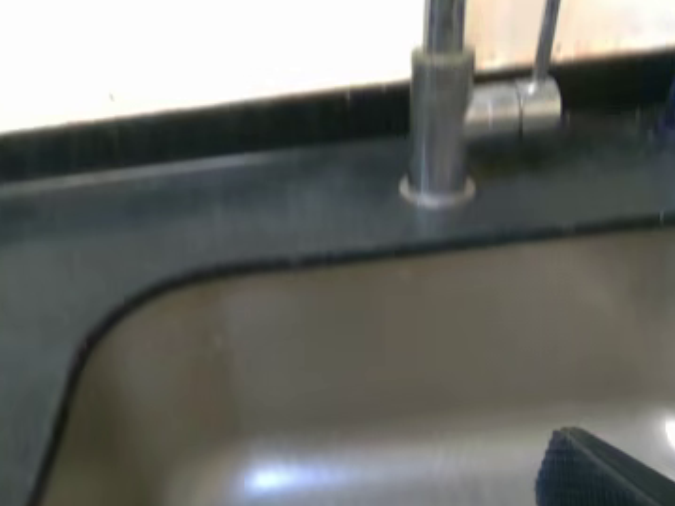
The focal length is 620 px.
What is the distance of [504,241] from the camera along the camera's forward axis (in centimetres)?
38.5

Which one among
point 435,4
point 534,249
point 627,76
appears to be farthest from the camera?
point 627,76

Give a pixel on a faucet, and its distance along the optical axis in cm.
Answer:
(448,59), 36.1 cm

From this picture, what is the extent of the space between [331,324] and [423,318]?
0.059 m

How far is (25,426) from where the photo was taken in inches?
10.62

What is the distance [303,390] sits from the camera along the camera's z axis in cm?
42.4

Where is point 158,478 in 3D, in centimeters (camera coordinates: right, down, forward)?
(-11.3, 14.3, 38.2)

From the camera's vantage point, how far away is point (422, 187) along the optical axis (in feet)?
1.344

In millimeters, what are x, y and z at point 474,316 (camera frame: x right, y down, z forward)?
(85, 40, 411)

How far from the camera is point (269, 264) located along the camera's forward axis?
1.209 ft

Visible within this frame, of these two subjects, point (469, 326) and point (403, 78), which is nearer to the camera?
point (469, 326)

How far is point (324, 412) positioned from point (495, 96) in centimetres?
23.6

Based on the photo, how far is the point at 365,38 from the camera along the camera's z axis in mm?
455

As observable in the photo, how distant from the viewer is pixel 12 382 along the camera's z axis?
29.2 centimetres

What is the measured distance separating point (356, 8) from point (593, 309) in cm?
25.7

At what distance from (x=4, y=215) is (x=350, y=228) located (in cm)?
25.5

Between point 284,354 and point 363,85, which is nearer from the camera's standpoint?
point 284,354

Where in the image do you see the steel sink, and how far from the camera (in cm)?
(433,379), 43.4 cm

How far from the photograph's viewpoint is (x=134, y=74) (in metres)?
0.439
